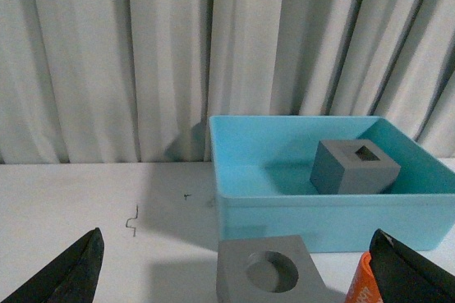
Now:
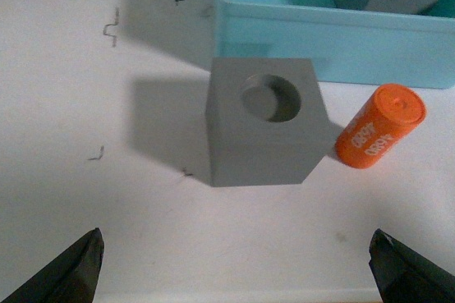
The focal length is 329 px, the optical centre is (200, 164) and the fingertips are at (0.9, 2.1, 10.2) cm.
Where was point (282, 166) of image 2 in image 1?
out of view
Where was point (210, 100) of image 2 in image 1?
[219, 278]
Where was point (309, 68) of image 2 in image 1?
[300, 243]
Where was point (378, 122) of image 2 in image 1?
[371, 286]
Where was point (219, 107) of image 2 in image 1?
[228, 283]
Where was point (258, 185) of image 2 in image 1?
out of view
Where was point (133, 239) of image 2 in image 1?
out of view
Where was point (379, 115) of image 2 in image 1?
[370, 279]
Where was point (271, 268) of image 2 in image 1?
out of view
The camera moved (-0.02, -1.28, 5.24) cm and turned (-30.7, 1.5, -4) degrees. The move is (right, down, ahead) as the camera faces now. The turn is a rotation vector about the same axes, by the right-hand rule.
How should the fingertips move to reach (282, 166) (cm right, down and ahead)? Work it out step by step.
Match in image 1: out of view, so can't triangulate
Estimated depth ≈ 28.0 cm
Right of the camera = (x − centre x) × depth / focal length = (282 − 200) × 28.0 / 329 = 7.0 cm
Down from the camera = (y − centre y) × depth / focal length = (166 − 164) × 28.0 / 329 = 0.2 cm
Offset = (right, down, depth) − fingertips = (7.0, 0.2, 28.0) − (0.9, 2.1, 10.2) = (6.1, -1.9, 17.8) cm
Between the fingers? no
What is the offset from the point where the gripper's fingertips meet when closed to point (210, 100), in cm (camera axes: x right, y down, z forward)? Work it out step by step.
Match in image 1: (219, 278)
Lens distortion: small
Corrected for the turn = (219, 278) rotated by (30.7, -1.5, 4) degrees = (208, 97)
Disparity in y = 97 − 100 = -3 px, too small to triangulate
Estimated depth ≈ 29.1 cm
Right of the camera = (x − centre x) × depth / focal length = (210 − 200) × 29.1 / 329 = 0.9 cm
Down from the camera = (y − centre y) × depth / focal length = (100 − 164) × 29.1 / 329 = -5.7 cm
Offset = (right, down, depth) − fingertips = (0.9, -5.7, 29.1) − (0.9, 2.1, 10.2) = (0.0, -7.8, 18.9) cm
Between the fingers? no
